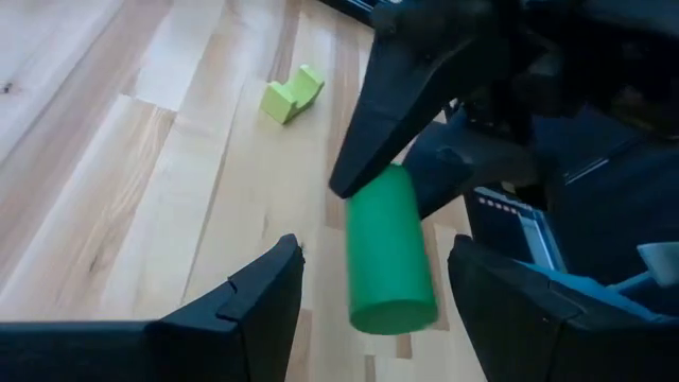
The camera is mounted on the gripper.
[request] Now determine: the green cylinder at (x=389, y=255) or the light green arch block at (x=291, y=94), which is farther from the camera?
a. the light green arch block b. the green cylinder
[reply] a
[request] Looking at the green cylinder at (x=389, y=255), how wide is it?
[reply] 2.9 cm
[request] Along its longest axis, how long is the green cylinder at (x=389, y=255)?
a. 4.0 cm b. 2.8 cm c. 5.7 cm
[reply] c
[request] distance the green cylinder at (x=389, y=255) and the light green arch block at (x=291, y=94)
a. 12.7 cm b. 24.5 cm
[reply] b
